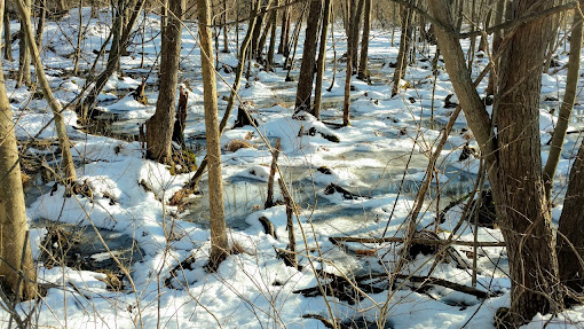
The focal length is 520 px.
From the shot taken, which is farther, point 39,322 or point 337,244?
point 337,244

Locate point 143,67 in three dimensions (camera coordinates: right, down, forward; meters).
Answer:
(-4.96, -3.26, 17.35)

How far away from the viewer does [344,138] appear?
10466mm

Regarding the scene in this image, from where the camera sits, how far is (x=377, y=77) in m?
17.0

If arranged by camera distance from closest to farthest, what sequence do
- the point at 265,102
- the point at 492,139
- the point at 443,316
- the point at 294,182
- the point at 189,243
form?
the point at 492,139
the point at 443,316
the point at 189,243
the point at 294,182
the point at 265,102

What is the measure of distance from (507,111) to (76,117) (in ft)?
29.5

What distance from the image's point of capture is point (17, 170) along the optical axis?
3.81 meters

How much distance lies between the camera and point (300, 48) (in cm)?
2224

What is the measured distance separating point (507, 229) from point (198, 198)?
482 centimetres

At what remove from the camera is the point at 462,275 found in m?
5.28

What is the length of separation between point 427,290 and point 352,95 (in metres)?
9.76

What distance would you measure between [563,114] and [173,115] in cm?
533

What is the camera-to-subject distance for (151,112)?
1166cm

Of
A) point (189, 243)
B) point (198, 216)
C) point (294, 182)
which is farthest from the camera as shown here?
point (294, 182)

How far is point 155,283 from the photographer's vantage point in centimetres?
493

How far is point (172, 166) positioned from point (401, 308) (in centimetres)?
448

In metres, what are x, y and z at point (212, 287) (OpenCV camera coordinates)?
(-0.72, 1.11, 4.74)

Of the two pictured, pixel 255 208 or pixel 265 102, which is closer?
pixel 255 208

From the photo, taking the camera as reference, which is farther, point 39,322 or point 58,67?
point 58,67

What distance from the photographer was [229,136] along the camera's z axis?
977 centimetres

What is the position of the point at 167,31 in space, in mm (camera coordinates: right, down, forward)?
(-1786, -1912, 7437)

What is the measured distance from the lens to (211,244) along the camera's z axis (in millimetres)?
5060

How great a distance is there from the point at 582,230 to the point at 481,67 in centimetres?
1557
